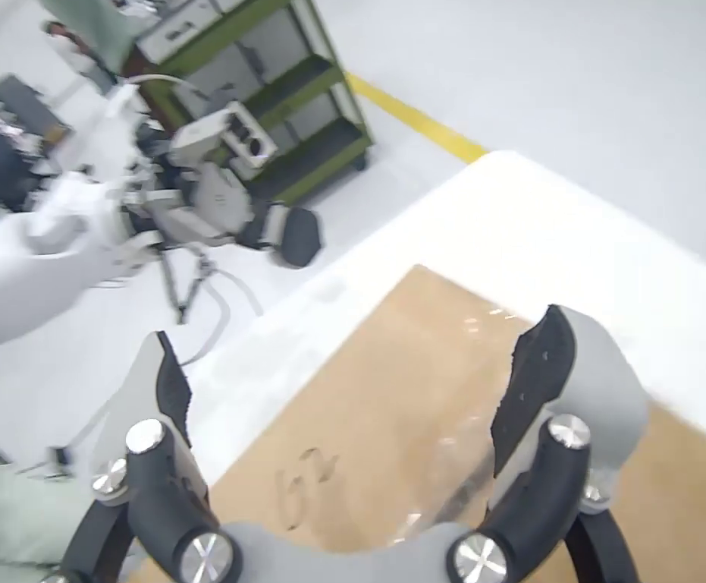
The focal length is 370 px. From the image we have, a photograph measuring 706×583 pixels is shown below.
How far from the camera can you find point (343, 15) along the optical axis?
3.579m

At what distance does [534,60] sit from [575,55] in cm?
19.1

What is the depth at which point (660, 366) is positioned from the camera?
294 millimetres

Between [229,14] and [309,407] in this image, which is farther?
[229,14]

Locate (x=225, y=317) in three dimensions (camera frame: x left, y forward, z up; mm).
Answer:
(560, 1542, -112)

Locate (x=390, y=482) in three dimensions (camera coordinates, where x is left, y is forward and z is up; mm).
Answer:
(-18, 184, -101)

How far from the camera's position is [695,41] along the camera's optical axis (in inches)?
54.59

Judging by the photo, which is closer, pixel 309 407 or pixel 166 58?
pixel 309 407

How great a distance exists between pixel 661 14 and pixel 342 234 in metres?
1.854

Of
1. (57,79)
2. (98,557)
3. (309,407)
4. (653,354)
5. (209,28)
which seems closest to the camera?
(98,557)

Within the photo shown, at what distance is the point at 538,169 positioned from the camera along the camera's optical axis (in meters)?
0.466

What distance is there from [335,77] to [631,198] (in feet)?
3.860

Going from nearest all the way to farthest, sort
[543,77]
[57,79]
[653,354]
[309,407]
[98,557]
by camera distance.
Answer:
[98,557], [309,407], [653,354], [543,77], [57,79]

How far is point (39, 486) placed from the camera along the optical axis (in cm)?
63.7

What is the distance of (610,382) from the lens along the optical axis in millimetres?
75

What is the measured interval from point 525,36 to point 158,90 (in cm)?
187.6

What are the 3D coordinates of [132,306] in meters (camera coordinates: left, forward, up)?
(1.204, 1.924, -0.079)

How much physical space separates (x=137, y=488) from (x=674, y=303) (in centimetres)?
42.2

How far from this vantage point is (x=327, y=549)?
0.179m

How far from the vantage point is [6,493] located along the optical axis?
24.49 inches

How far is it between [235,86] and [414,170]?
2.848 feet

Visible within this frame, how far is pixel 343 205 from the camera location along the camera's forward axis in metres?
1.664

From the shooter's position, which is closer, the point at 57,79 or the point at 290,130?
the point at 290,130
